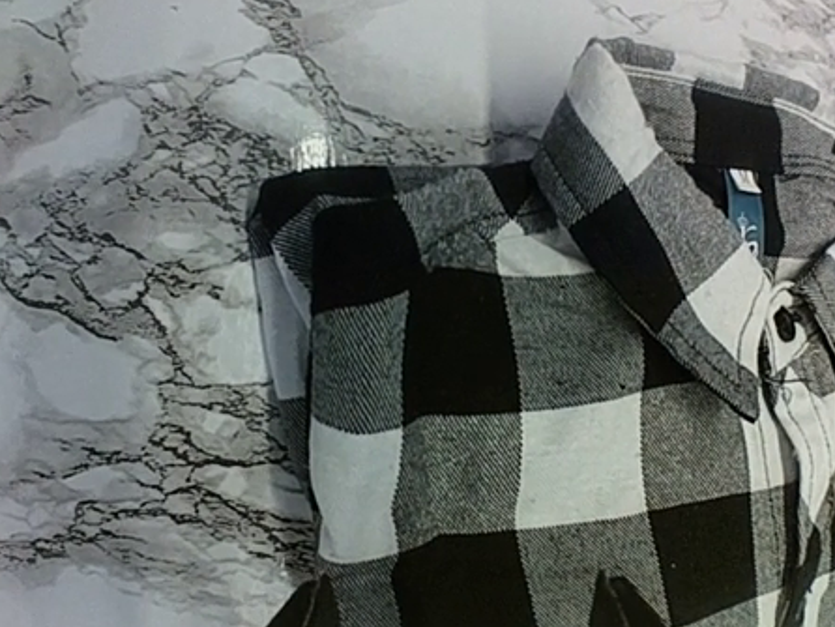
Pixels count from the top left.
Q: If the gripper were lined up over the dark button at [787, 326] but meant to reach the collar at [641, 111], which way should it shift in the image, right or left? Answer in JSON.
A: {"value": "left"}
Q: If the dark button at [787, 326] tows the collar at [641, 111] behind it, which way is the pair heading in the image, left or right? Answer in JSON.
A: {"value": "right"}
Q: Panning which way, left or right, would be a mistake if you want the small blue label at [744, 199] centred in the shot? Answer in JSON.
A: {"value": "left"}
